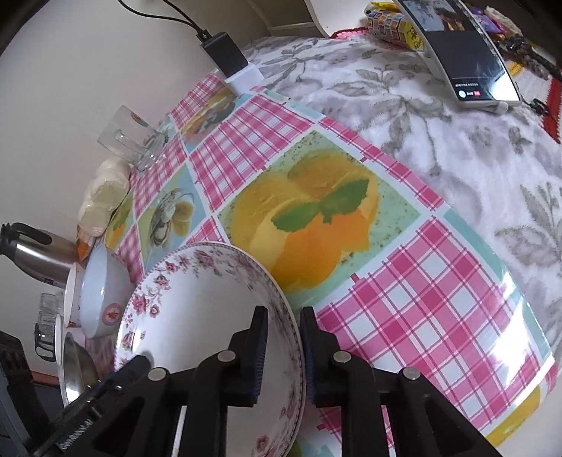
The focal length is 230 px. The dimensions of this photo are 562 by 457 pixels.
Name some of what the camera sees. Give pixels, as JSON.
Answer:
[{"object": "propped phone", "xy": [463, 46]}, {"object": "steel kettle", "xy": [42, 251]}, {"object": "plain white bowl", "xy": [102, 288]}, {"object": "charger", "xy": [224, 53]}]

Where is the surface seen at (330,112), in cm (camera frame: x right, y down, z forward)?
(4.4, -10.4, 18.3)

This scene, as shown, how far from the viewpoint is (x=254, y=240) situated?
16.6cm

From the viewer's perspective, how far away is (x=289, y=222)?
15.7cm

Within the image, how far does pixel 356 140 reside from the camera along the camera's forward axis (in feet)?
0.52

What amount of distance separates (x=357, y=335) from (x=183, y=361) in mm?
134

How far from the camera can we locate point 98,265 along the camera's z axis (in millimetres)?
225

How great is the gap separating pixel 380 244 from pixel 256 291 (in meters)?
0.08

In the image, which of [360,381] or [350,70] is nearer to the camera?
[360,381]

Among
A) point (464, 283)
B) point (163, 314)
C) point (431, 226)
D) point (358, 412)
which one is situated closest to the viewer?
point (358, 412)

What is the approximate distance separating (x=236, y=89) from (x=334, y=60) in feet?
0.45

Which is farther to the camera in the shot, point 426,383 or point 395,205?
point 395,205

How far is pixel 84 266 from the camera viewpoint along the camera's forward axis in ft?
1.30

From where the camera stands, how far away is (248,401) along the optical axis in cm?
5.9

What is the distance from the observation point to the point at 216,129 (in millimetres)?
267

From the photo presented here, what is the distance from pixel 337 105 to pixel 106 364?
1.442 feet

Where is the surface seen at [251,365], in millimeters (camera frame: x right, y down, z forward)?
(-11, 48, 70)

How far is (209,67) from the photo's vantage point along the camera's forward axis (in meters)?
0.45
